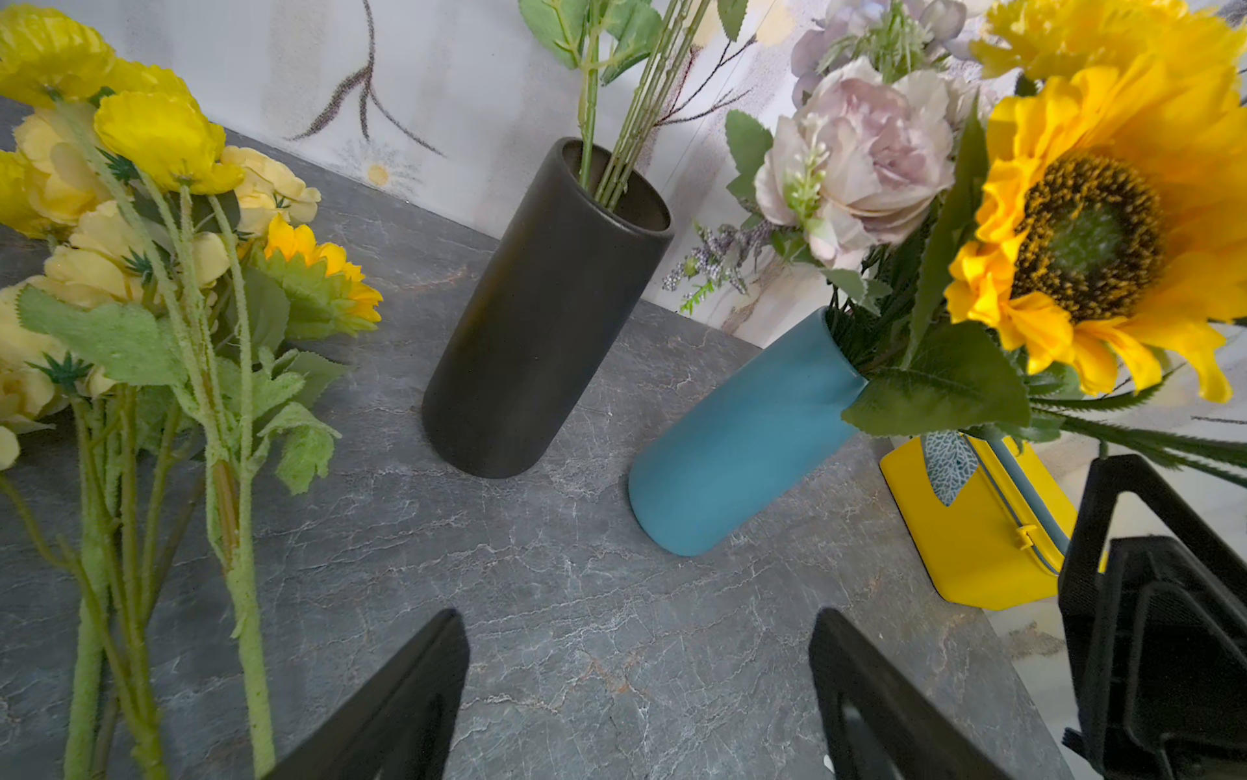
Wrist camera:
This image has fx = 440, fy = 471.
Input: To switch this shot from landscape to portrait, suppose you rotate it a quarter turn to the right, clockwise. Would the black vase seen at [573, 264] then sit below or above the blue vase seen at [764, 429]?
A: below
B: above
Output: B
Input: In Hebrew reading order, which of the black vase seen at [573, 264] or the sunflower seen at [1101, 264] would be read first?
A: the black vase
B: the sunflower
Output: B
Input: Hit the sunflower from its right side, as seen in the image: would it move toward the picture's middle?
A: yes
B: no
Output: A
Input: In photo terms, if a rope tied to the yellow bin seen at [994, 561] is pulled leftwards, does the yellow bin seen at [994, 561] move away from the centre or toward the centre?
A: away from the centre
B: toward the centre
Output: B
